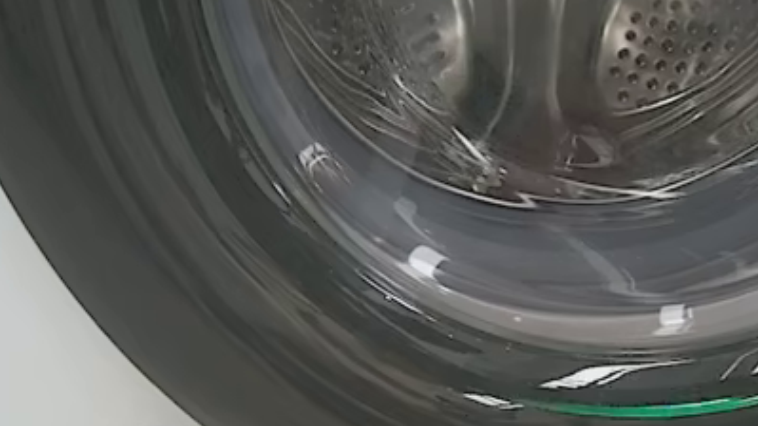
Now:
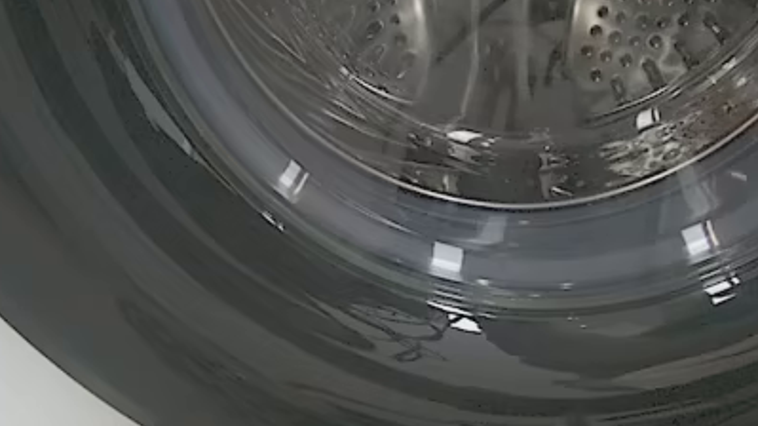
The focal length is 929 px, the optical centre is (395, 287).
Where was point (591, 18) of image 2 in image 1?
[620, 41]
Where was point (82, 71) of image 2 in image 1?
[166, 69]
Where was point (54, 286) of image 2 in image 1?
[131, 257]
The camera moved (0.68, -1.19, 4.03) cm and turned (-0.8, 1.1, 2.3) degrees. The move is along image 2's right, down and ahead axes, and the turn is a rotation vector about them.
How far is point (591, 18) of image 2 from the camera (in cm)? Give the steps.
Match in image 1: (620, 41)
Lens distortion: small
Without the rotation = (620, 41) rotated by (0.8, -1.1, -2.3) degrees = (592, 20)
Parallax in y = 20 - 18 = 2 px, too small to triangulate
Depth ≈ 32.6 cm
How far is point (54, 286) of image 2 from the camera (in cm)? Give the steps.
Match in image 1: (131, 257)
Lens distortion: small
Without the rotation = (131, 257) rotated by (0.8, -1.1, -2.3) degrees = (110, 255)
Parallax in x = 110 - 54 = 56 px
Pixels from centre = 110 - 395 = -285 px
Depth = (focal length · move right - pixels from centre · move ahead) / parallax = (929 · 0.68 - (-285) · 4.03) / 56 = (631.72 - (-1148.55)) / 56 = 1780.27 / 56 = 31.8 cm
